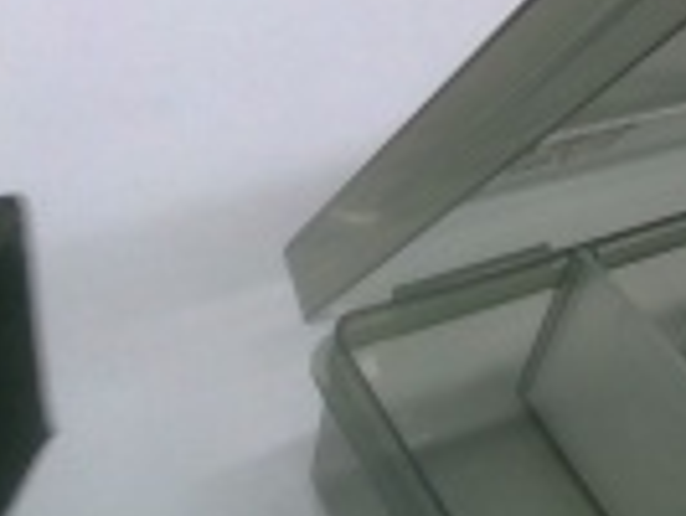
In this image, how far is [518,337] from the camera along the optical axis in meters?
0.213

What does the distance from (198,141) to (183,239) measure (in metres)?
0.032

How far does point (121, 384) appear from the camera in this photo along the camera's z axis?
0.687ft

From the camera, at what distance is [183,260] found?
0.766 feet

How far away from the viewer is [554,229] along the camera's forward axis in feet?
0.648

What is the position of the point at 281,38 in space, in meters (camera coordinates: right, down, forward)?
(-0.016, -0.058, 0.292)

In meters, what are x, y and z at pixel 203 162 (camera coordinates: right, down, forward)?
(-0.032, -0.022, 0.255)

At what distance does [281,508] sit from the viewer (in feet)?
0.647

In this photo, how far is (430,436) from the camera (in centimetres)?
20.9

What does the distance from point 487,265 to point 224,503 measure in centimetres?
6.1

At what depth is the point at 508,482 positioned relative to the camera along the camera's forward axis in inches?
8.09

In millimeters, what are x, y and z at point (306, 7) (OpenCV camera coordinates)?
(-10, -69, 304)

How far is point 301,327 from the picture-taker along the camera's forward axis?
0.226 metres

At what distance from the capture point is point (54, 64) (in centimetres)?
27.1

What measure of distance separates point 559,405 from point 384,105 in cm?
10.2
